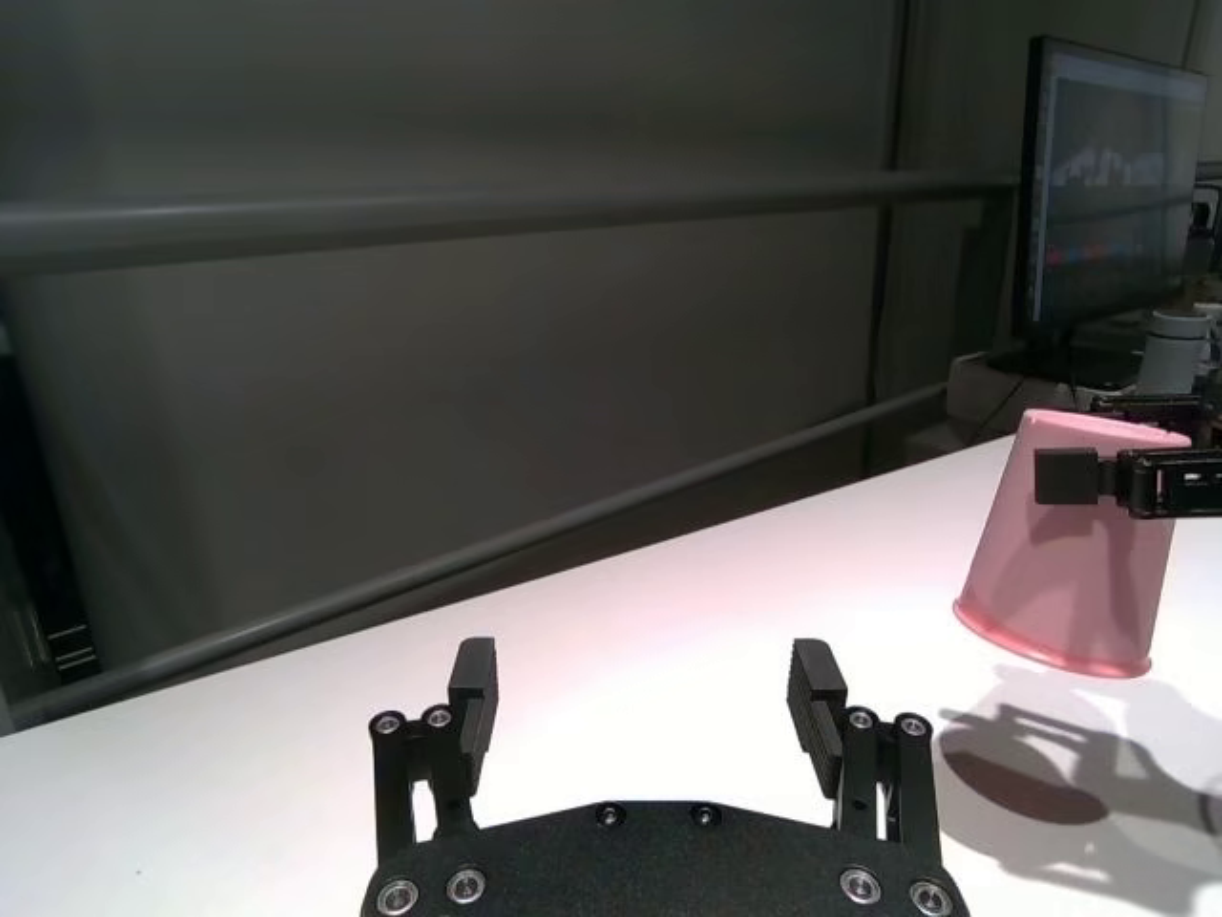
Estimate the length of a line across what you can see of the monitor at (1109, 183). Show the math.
Physical span: about 35.6 cm
Opposite edges: (1101, 315), (1118, 56)
Span in the image = sqrt((1118 - 1101)^2 + (315 - 56)^2) = 260 px
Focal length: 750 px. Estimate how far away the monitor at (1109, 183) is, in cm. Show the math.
Depth = focal length * physical span / span in the image = 750 * 35.6 / 260 = 102.7 cm
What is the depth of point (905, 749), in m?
0.134
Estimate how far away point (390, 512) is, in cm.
91.6
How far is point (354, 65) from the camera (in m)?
0.761
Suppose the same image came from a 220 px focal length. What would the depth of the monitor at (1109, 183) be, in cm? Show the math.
Depth = focal length * physical span / span in the image = 220 * 35.6 / 260 = 30.1 cm
